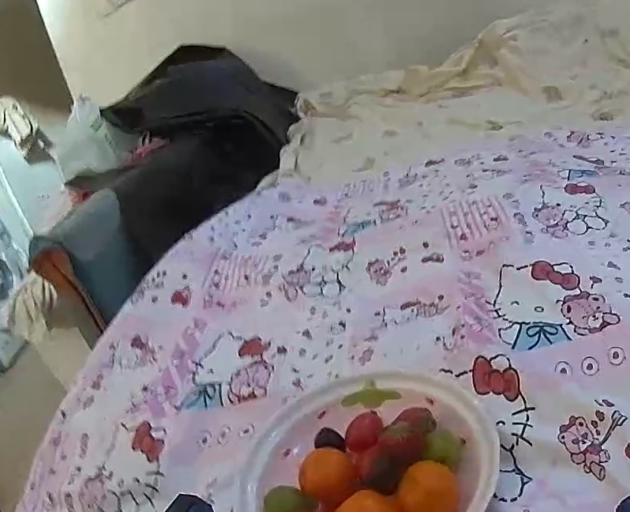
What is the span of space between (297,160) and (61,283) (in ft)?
2.150

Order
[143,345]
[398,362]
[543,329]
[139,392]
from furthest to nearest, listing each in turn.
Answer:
[143,345], [139,392], [398,362], [543,329]

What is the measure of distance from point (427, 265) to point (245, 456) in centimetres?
30.2

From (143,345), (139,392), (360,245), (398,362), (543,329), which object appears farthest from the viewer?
(360,245)

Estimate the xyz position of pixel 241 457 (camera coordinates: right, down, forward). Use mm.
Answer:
(-67, 164, 380)

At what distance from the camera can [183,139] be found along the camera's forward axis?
1.159 metres

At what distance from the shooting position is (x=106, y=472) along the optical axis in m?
0.405

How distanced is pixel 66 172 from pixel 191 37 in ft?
2.168

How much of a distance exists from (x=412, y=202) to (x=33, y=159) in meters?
3.074

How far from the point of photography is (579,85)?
42.84 inches

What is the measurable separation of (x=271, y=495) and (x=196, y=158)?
917 millimetres

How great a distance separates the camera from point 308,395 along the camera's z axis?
40.2 centimetres

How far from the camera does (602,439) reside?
26.2 cm

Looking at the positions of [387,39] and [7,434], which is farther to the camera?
[7,434]

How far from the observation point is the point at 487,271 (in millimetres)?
492

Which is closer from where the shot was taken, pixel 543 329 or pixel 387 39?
pixel 543 329

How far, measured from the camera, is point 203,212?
105.0 cm

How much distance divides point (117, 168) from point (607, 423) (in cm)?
87.8

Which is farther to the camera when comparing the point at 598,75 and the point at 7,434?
the point at 7,434

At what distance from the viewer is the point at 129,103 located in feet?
4.211

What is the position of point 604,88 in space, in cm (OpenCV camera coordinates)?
(69.1, -46.6, 102.9)

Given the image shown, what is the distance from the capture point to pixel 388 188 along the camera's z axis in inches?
33.25

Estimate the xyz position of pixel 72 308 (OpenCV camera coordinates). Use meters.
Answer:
(-0.358, 0.058, 0.649)
